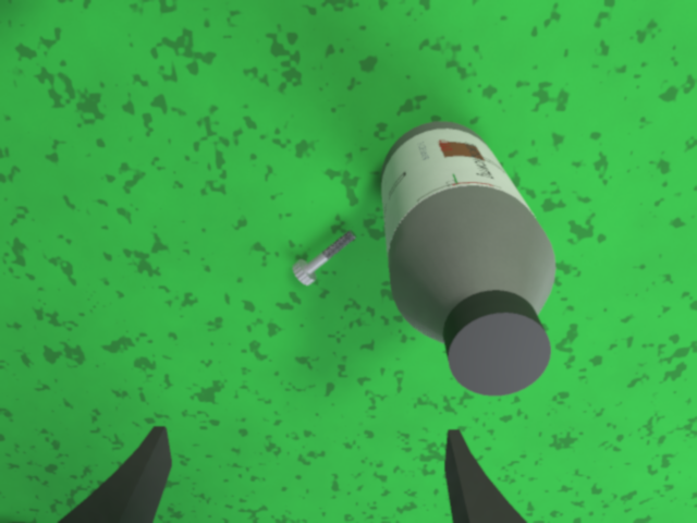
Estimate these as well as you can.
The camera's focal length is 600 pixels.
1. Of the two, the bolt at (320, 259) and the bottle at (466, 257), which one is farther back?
bolt
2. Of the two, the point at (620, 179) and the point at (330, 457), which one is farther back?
point at (330, 457)
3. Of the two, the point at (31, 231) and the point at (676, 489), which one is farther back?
point at (676, 489)
